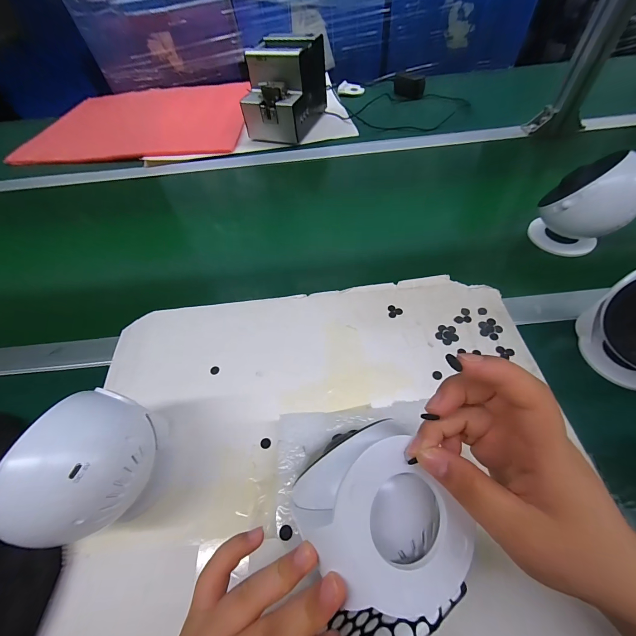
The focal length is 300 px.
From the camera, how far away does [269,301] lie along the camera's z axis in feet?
1.342

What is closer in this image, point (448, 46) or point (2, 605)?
point (2, 605)

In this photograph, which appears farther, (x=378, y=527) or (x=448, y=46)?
(x=448, y=46)

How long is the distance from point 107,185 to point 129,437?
1.236 meters

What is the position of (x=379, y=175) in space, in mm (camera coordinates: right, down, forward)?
(233, -540, 1138)

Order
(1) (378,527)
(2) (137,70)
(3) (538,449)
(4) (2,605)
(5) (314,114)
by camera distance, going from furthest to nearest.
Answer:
1. (2) (137,70)
2. (5) (314,114)
3. (4) (2,605)
4. (1) (378,527)
5. (3) (538,449)

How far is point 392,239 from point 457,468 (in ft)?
3.938

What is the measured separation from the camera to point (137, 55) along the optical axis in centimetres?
82.9

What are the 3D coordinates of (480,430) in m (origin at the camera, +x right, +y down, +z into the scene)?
(0.092, 0.063, 0.170)

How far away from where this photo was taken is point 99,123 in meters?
0.846

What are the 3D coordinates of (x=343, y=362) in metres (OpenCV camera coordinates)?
(0.029, 0.052, 0.352)

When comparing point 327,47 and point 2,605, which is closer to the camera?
point 2,605

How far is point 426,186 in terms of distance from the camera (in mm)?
1142

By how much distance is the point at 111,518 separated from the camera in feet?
0.743

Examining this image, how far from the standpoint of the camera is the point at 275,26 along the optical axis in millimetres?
808

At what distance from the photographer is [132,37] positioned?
2.617 feet

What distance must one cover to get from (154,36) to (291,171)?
511 mm

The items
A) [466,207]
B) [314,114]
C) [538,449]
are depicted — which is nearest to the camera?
[538,449]

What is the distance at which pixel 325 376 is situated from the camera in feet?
1.134

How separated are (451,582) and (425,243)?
1235mm

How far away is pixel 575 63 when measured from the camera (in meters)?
0.548

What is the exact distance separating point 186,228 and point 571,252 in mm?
1314

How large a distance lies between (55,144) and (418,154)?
1.100 metres
